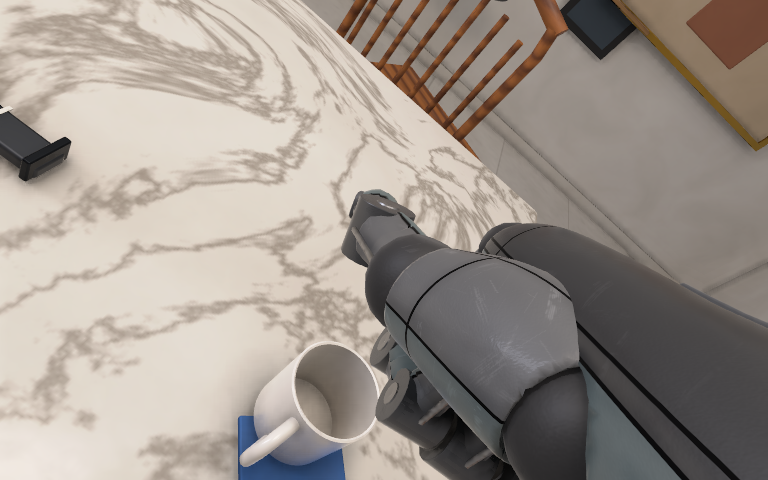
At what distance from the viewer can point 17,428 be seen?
0.33 metres

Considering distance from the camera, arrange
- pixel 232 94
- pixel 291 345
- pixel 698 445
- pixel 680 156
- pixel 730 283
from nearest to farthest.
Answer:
pixel 698 445 < pixel 291 345 < pixel 232 94 < pixel 680 156 < pixel 730 283

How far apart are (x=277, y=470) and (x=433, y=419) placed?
0.33m

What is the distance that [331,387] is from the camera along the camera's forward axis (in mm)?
464

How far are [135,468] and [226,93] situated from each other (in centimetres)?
46.4

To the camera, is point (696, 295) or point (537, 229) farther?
point (537, 229)

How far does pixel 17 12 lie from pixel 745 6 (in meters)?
3.01

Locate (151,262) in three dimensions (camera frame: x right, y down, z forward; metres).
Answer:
(-0.215, 0.021, 0.458)

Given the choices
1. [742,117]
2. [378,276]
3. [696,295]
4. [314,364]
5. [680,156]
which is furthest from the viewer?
[680,156]

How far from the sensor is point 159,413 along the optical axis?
0.39m

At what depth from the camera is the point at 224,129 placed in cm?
61.3

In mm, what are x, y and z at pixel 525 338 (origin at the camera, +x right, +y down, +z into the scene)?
(25, 18, 89)

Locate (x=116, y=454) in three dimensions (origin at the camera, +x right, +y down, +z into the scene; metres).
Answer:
(-0.194, 0.156, 0.359)

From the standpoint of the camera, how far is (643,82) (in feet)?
9.20

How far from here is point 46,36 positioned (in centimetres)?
52.9

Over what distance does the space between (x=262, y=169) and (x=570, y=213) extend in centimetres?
290.5

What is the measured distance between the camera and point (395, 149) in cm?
83.3

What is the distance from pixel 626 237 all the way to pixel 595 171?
21.29 inches

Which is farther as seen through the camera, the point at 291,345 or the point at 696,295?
the point at 291,345

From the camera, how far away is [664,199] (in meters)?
3.15

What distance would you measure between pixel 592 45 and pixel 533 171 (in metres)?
0.81

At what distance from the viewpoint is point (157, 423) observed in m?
0.39

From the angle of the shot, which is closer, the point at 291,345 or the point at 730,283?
the point at 291,345
